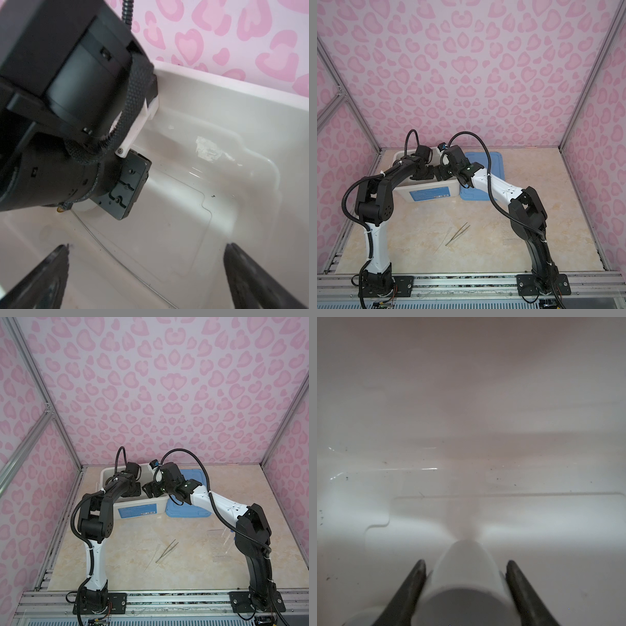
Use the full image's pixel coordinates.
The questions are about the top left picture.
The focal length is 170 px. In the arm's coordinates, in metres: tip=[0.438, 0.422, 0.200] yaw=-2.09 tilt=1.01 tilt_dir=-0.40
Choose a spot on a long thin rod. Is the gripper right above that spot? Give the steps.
Long thin rod: at (115, 258)
Spot straight below the gripper: (166, 260)
Offset right in the image ≈ -0.079 m
Offset up in the image ≈ 0.002 m
Image right, in the arm's axes = (cos(yaw), sin(yaw)) = (cos(-2.09), sin(-2.09)) = (-0.496, -0.868)
Image up, in the arm's axes = (-sin(yaw), cos(yaw)) = (0.868, -0.496)
Move = offset right · image right + offset up · image up = -0.079 · (-0.496, -0.868) + 0.002 · (0.868, -0.496) = (0.041, 0.068) m
Target = tip + move = (0.438, 0.422) + (0.041, 0.068) = (0.479, 0.490) m
Length of the move = √(0.041² + 0.068²) = 0.079 m
Lined up (within 0.02 m)? 0.079 ≥ 0.02, so no
